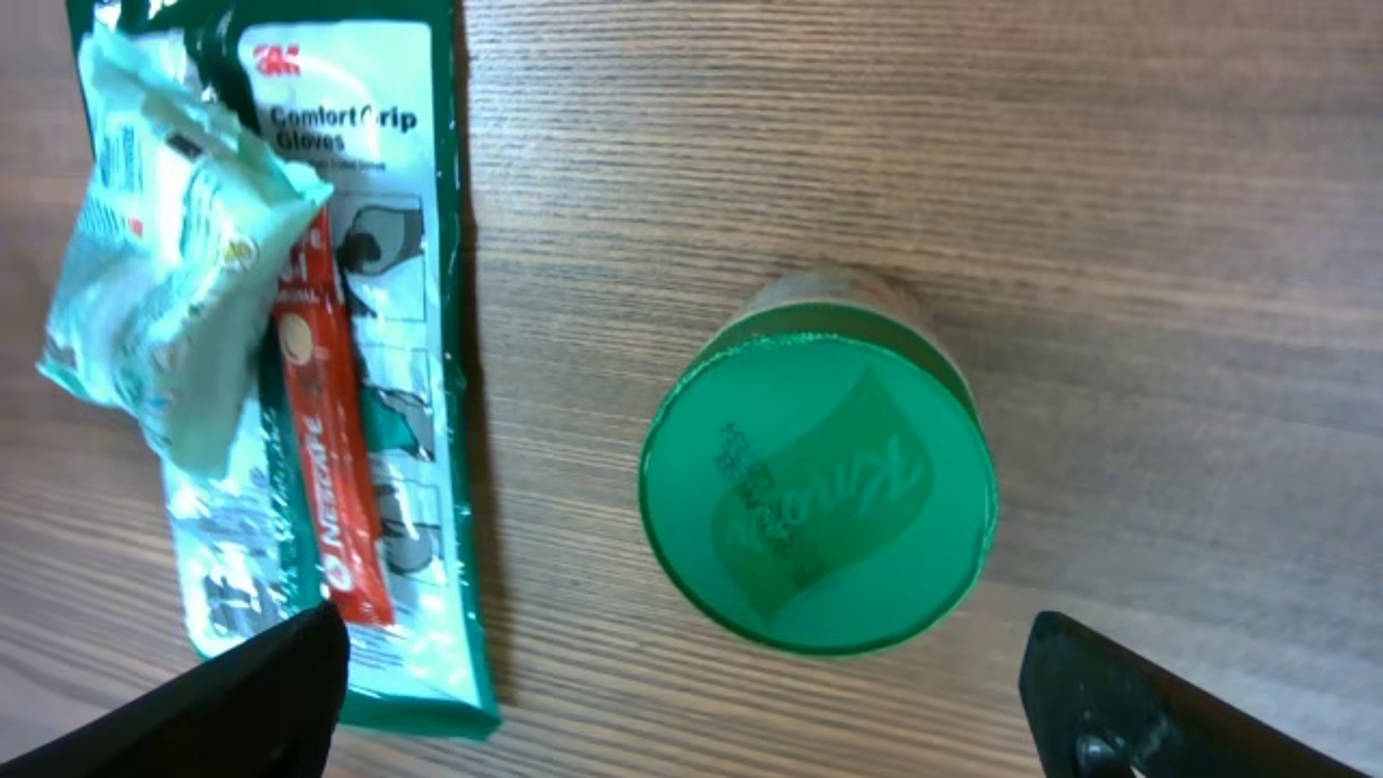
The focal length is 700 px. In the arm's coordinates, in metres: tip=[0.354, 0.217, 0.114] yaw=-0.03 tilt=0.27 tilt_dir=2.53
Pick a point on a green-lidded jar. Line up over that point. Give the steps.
Green-lidded jar: pixel (817, 487)
Going straight down, the gripper lands at: (732, 517)
Error right in the image: about 0.015 m
Error up in the image: about 0.007 m
Image right, in the arm's axes = (cos(yaw), sin(yaw)) = (cos(-0.03), sin(-0.03)) = (1.000, -0.030)
Image up, in the arm's axes = (-sin(yaw), cos(yaw)) = (0.030, 1.000)
Move = error right * image right + error up * image up = 0.015 * (1.000, -0.030) + 0.007 * (0.030, 1.000) = (0.015, 0.007) m
Goal = tip + move = (0.354, 0.217) + (0.015, 0.007) = (0.369, 0.224) m
Distance to move = sqrt(0.015^2 + 0.007^2) = 0.017 m
Lined up before moving (within 0.02 m)? 0.017 < 0.02, so yes
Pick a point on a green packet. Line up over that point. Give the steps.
Green packet: pixel (329, 68)
Going straight down, the gripper lands at: (732, 517)
Error right in the image: about -0.133 m
Error up in the image: about 0.092 m
Image right, in the arm's axes = (cos(yaw), sin(yaw)) = (cos(-0.03), sin(-0.03)) = (1.000, -0.030)
Image up, in the arm's axes = (-sin(yaw), cos(yaw)) = (0.030, 1.000)
Move = error right * image right + error up * image up = -0.133 * (1.000, -0.030) + 0.092 * (0.030, 1.000) = (-0.130, 0.096) m
Goal = tip + move = (0.354, 0.217) + (-0.130, 0.096) = (0.224, 0.313) m
Distance to move = sqrt((-0.130)^2 + 0.096^2) = 0.162 m
Lined up before moving (within 0.02 m)? 0.162 >= 0.02, so no
